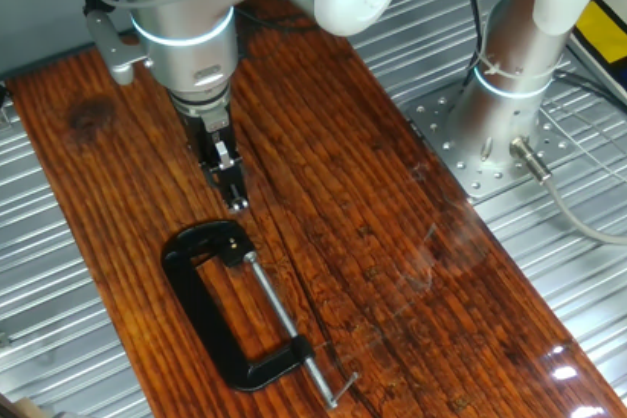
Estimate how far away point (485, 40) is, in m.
1.043
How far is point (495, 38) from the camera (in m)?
1.019
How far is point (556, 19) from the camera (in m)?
0.944
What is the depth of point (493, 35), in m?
1.020
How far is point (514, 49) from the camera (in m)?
1.005
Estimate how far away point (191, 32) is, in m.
0.672
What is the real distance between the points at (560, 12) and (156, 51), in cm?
54.5
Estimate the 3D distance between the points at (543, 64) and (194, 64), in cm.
55.8
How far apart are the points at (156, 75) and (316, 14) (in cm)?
20.3
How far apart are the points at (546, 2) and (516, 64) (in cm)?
13.1
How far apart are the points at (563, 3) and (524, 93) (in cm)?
18.2
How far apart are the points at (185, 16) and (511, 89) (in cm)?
58.6
